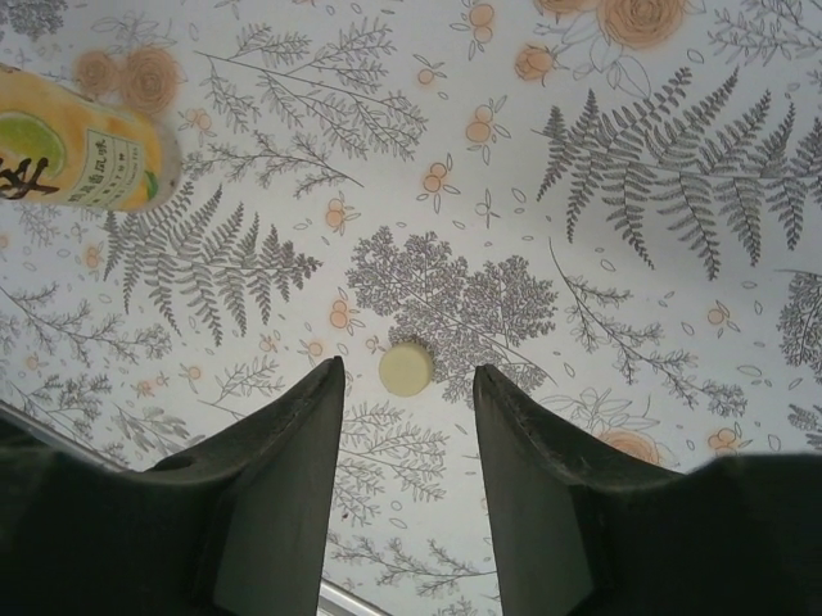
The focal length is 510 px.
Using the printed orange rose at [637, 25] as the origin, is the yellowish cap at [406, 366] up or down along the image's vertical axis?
Down
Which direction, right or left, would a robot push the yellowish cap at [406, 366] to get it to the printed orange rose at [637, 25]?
Right
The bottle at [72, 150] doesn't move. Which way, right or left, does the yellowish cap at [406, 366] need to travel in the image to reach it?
Left
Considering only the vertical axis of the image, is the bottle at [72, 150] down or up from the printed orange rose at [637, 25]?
Down
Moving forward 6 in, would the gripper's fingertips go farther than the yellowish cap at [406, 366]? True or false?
True
